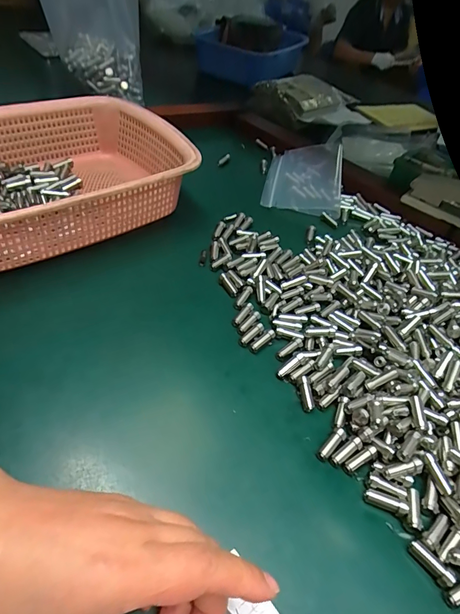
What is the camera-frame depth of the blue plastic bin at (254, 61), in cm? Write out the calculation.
Opposite edges: (195, 41), (308, 41)
Real size across the line of sight: about 23.1 cm
Size in the image = 308 - 195 = 113 px
Focal length: about 380 px
Depth = focal length * real size / size in the image = 380 * 23.1 / 113 = 77.7 cm
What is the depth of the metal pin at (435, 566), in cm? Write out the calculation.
Opposite edges: (410, 542), (453, 585)
Real size across the line of sight: about 3.7 cm
Size in the image = sqrt((453 - 410)^2 + (585 - 542)^2) = 61 px
Depth = focal length * real size / size in the image = 380 * 3.7 / 61 = 23.0 cm
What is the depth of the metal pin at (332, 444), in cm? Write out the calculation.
Opposite edges: (344, 429), (319, 458)
Real size across the line of sight: about 2.8 cm
Size in the image = sqrt((344 - 319)^2 + (458 - 429)^2) = 38 px
Depth = focal length * real size / size in the image = 380 * 2.8 / 38 = 28.0 cm
